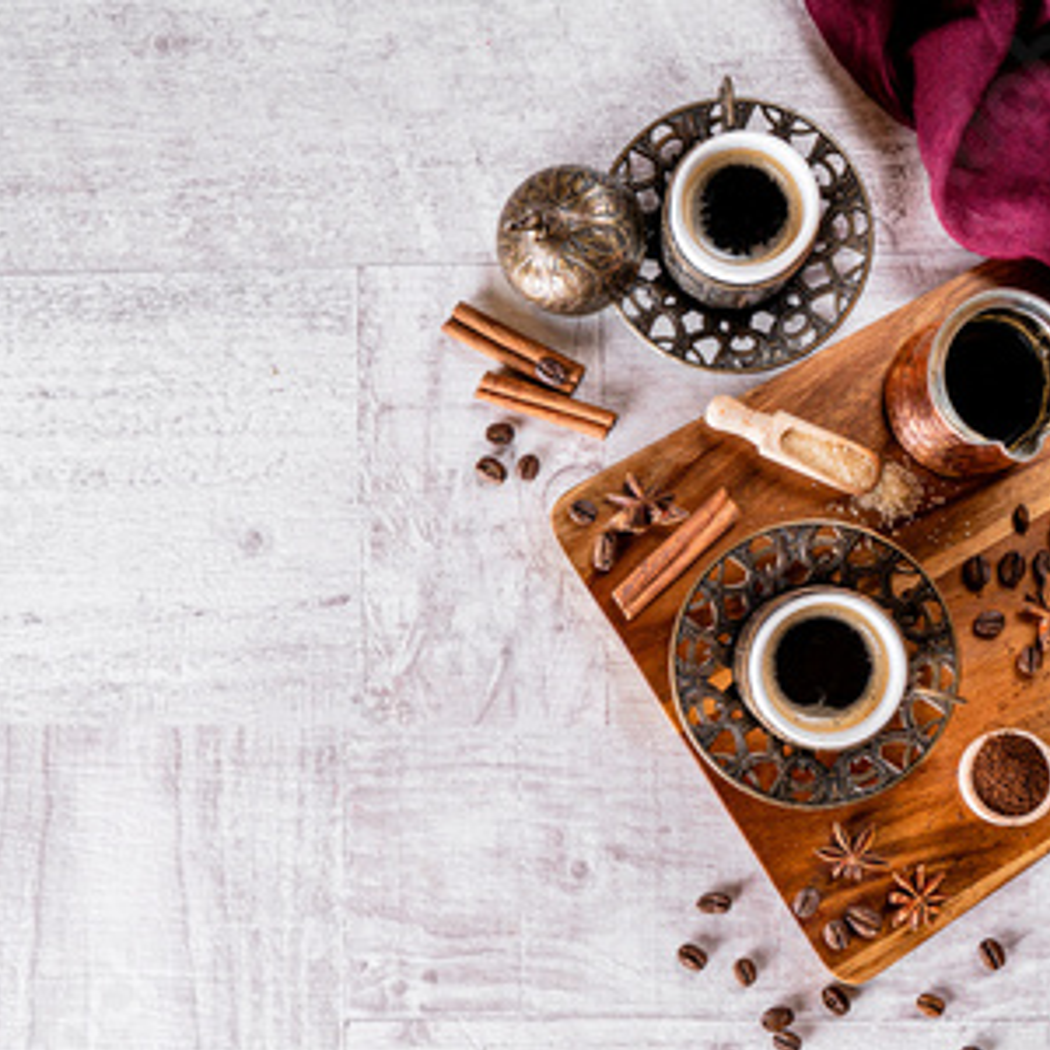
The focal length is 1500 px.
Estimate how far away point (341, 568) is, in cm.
65.8
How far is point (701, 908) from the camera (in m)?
0.648
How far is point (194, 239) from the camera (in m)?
0.658
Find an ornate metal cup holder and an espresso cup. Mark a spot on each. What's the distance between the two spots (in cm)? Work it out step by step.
Ornate metal cup holder: pixel (796, 295), depth: about 60.9 cm
Espresso cup: pixel (820, 666), depth: about 58.2 cm
Gap across the image: about 14.9 cm
Depth gap = 60.9 - 58.2 = 2.7 cm
Straight-line distance = sqrt(gap across the image^2 + depth gap^2) = sqrt(14.9^2 + 2.7^2) = 15.1 cm
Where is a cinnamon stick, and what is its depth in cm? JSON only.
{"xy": [544, 404], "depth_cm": 63.9}
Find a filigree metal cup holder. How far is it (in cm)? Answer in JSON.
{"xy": [775, 579], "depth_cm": 58.4}
